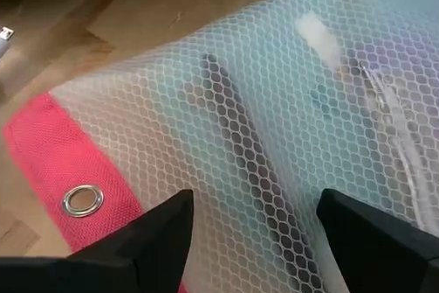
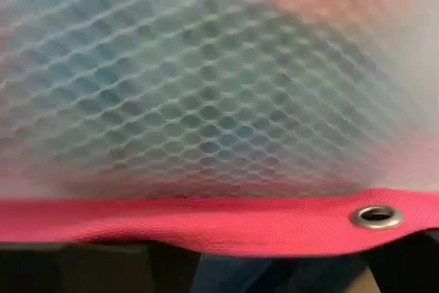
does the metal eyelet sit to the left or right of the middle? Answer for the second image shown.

right

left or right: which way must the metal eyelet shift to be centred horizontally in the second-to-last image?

right

